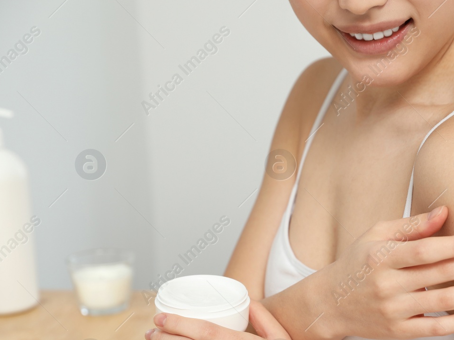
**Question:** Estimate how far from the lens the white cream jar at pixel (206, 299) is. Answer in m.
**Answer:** 0.710 meters or so.

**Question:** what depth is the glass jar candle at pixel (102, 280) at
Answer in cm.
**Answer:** 101.1 centimeters or so.

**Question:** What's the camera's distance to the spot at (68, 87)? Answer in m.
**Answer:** Around 1.178 meters.

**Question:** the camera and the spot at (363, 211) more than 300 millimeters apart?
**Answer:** yes

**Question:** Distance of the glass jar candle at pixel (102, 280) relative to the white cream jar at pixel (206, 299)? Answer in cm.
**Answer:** About 34.0 centimeters apart.

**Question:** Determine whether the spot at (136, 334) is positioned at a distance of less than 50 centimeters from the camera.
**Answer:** no

